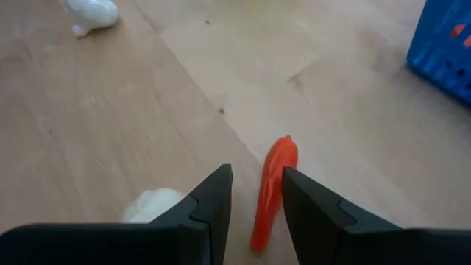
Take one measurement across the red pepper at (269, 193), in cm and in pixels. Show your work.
Actual size: about 5.6 cm
Endpoints: (251, 243), (290, 136)
Size in the image = sqrt((290 - 251)^2 + (243 - 136)^2) = 114 px
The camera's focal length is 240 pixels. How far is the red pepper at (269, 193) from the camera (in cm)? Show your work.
Depth = focal length * actual size / size in the image = 240 * 5.6 / 114 = 11.8 cm
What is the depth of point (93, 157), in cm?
14.5
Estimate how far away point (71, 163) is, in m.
0.14
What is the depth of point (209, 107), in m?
0.15
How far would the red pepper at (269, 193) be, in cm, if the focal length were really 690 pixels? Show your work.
Depth = focal length * actual size / size in the image = 690 * 5.6 / 114 = 33.9 cm
